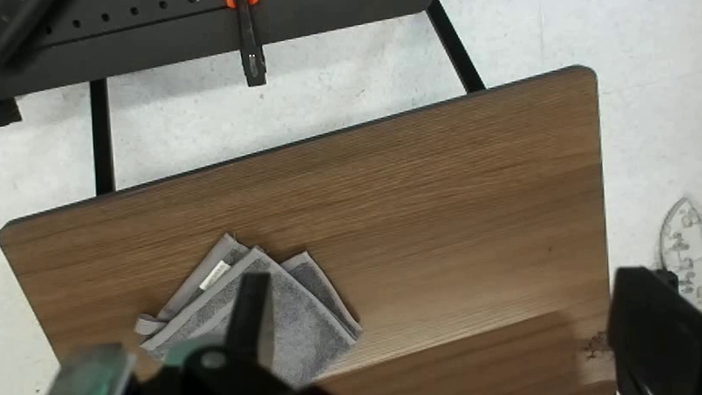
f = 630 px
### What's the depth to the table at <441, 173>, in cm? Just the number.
66.8

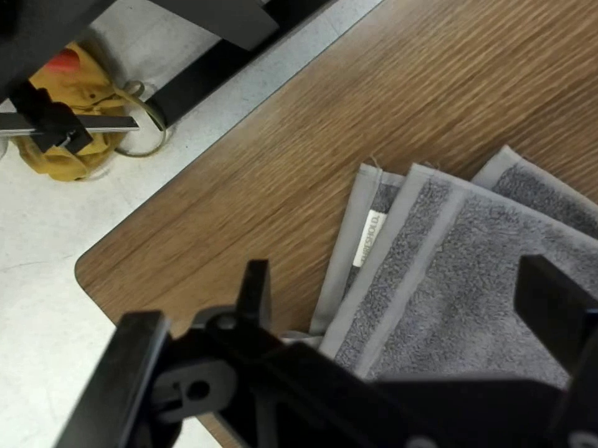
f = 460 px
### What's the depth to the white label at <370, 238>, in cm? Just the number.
30.3

